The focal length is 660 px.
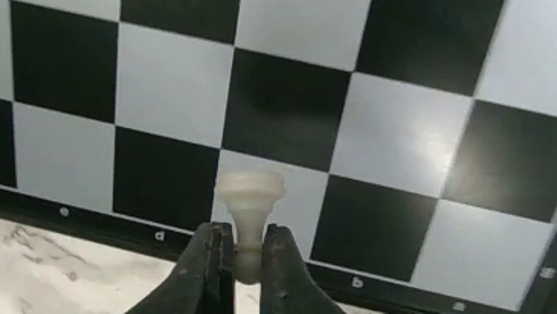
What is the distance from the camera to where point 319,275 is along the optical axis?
20.6 centimetres

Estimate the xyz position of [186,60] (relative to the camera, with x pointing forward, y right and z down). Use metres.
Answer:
(0.178, -0.025, -0.026)

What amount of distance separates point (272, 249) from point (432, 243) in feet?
0.281

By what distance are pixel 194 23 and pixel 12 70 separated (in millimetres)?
58

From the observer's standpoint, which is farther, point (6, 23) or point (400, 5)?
point (6, 23)

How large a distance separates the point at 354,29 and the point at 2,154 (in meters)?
0.116

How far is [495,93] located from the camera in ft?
0.551

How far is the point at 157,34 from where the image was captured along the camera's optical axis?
17.6cm

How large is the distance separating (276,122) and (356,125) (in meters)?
0.022

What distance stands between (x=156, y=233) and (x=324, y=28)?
0.284 feet

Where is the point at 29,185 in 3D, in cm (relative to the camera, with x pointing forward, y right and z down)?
(20.9, -7.9, 0.9)

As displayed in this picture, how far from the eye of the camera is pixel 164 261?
237 mm

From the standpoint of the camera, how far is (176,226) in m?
0.207

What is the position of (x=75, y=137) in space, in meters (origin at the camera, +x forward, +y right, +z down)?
(0.197, -0.060, -0.006)

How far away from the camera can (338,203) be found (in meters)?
0.192

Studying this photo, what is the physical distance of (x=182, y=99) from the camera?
0.184 meters

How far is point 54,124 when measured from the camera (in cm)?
19.6

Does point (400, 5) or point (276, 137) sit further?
point (276, 137)

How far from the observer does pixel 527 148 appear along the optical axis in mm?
174

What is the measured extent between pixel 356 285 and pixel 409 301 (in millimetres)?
17
